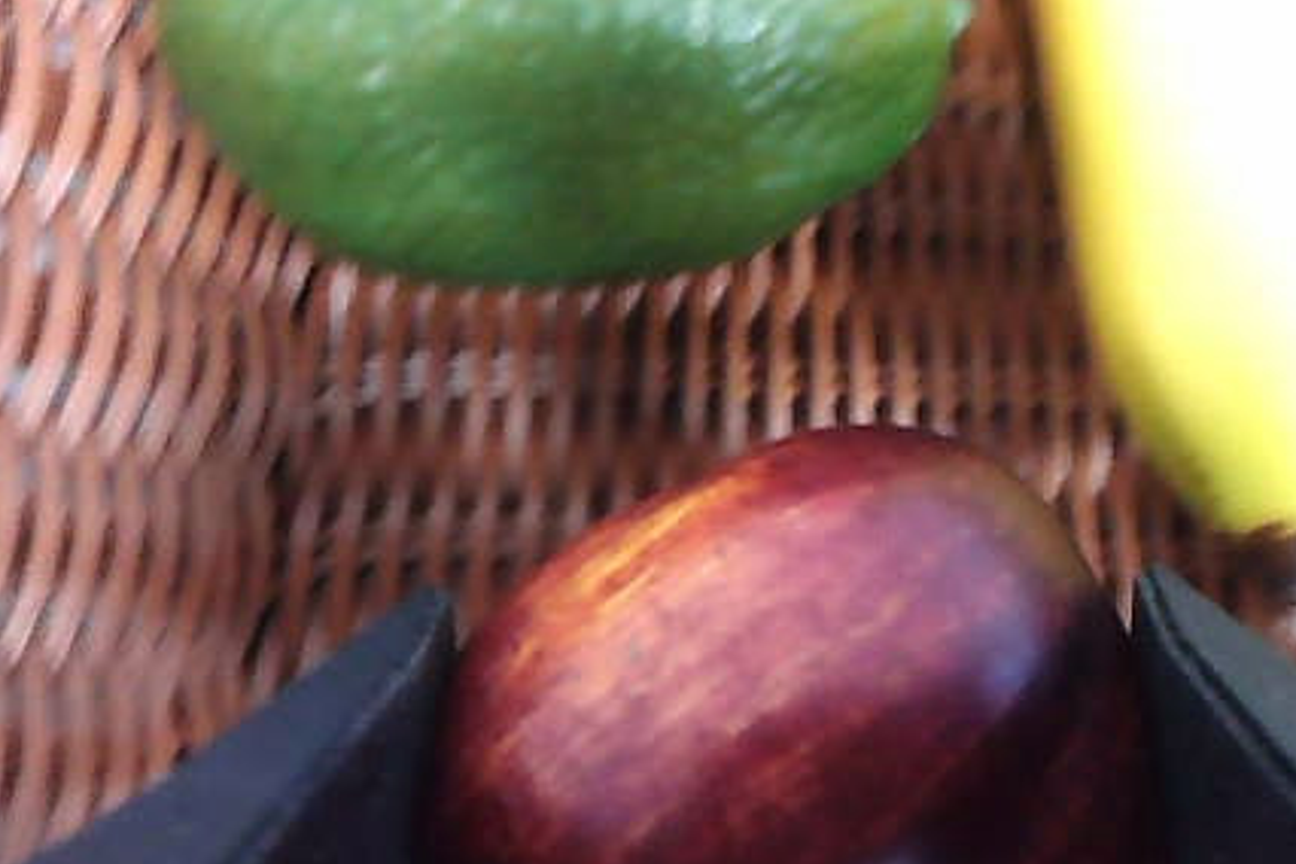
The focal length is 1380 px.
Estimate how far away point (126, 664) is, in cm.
14.1
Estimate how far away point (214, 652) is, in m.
0.153
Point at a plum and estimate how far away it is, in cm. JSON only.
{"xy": [792, 725], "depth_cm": 9.2}
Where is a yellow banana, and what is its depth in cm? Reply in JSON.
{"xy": [1203, 74], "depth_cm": 15.6}
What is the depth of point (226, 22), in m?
0.138
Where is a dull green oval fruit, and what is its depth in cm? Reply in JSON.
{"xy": [567, 13], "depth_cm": 13.6}
